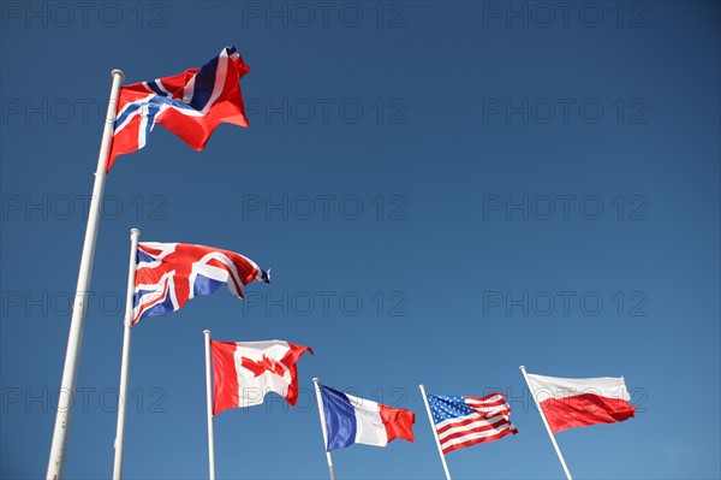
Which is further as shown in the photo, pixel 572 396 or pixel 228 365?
pixel 572 396

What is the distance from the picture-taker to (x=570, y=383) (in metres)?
21.0

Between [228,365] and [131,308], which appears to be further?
[228,365]

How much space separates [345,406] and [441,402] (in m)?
4.67

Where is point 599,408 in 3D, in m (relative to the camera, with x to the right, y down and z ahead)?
(9.03, 6.37, 20.36)

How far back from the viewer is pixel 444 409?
71.9 feet

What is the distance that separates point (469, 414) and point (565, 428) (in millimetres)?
3600

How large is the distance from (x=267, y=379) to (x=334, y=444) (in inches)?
168

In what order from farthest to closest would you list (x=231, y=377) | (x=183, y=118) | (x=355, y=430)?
1. (x=355, y=430)
2. (x=231, y=377)
3. (x=183, y=118)

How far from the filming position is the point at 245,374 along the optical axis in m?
15.8

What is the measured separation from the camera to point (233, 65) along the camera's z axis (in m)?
10.3

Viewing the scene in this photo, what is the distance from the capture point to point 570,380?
2109 centimetres

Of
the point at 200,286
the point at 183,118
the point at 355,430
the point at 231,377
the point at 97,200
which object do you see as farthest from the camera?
the point at 355,430

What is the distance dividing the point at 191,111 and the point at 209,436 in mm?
8505

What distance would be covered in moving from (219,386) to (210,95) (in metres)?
8.72

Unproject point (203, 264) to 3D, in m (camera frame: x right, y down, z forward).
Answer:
(-3.57, 0.55, 12.24)

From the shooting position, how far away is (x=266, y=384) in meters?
15.9

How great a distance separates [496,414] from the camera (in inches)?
829

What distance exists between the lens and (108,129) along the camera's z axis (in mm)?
8875

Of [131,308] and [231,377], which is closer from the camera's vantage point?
[131,308]

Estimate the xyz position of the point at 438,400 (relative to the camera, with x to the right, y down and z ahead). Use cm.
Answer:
(320, 661, 2222)

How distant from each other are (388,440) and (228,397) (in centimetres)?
725

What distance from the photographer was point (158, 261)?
40.1ft
